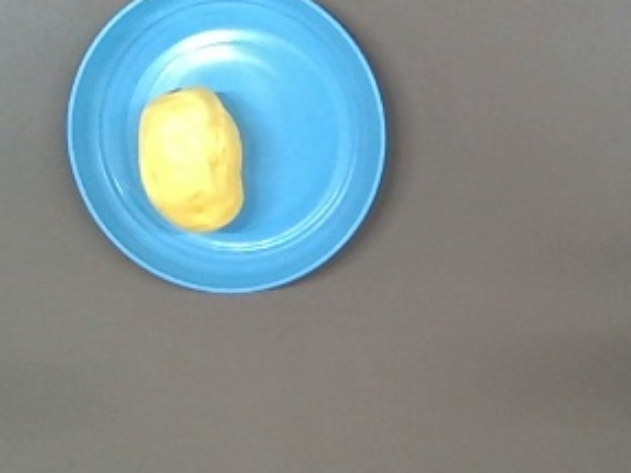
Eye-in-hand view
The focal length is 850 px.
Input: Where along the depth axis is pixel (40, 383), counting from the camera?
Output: About 60.1cm
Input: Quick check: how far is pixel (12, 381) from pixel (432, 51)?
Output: About 36.3cm
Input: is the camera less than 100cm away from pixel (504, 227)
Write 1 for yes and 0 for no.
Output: 1
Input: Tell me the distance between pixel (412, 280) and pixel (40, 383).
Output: About 26.5cm
